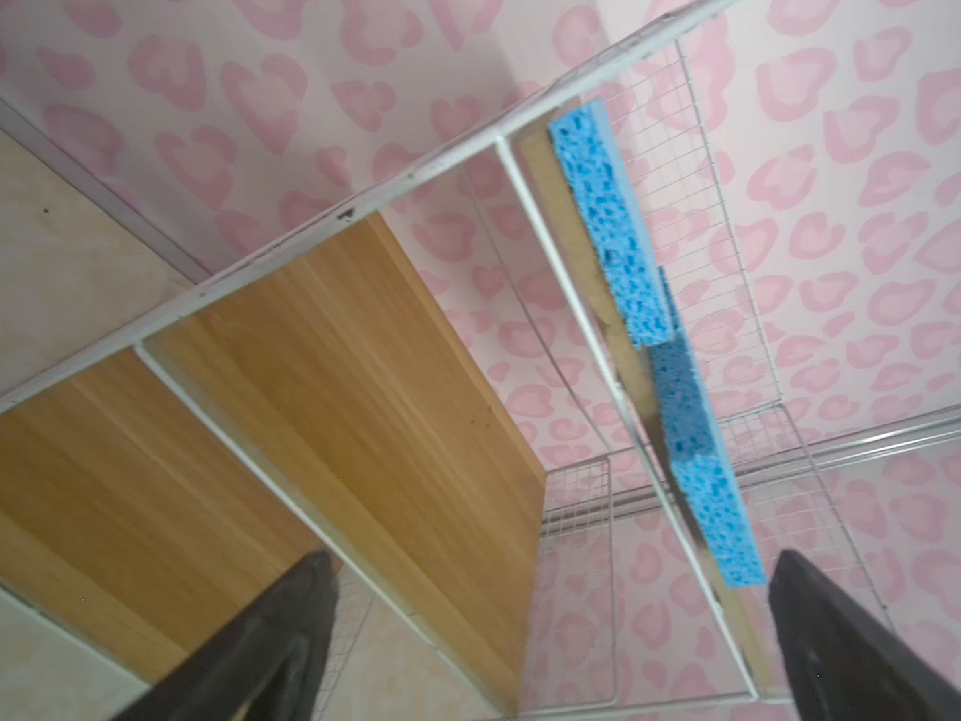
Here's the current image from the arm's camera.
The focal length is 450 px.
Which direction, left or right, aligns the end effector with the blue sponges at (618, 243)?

right

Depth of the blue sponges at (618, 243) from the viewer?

~0.141 m

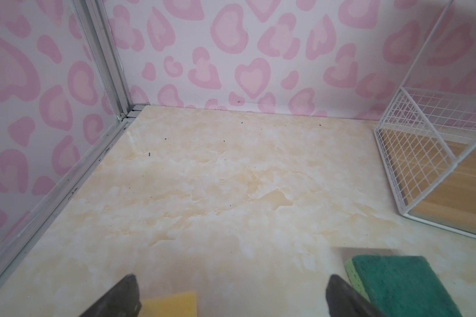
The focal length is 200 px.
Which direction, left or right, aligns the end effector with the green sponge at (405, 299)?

right

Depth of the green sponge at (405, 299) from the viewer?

~0.163 m

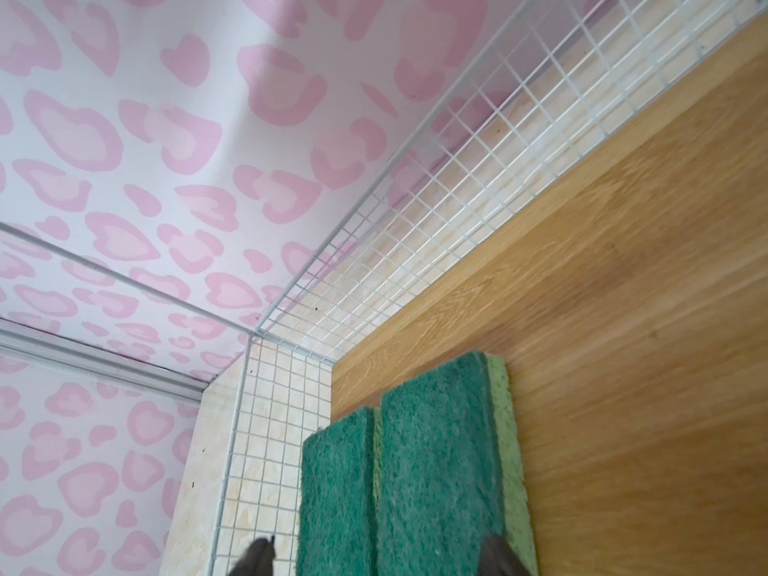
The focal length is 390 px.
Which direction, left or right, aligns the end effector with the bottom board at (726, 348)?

right

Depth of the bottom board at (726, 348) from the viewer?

~0.122 m

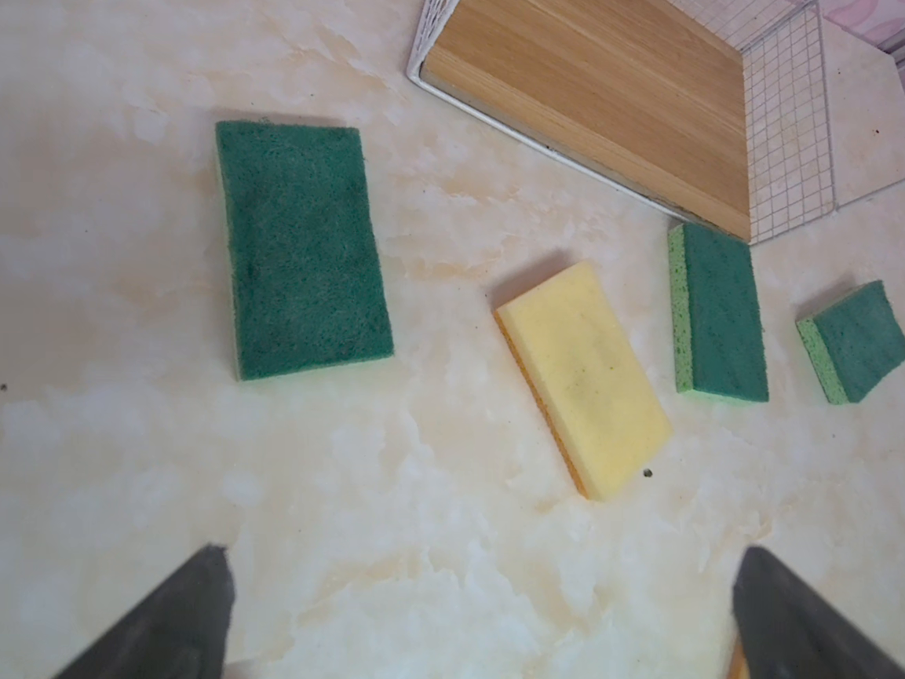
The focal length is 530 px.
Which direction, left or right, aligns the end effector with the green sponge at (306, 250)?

left

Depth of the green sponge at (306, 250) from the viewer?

~0.249 m

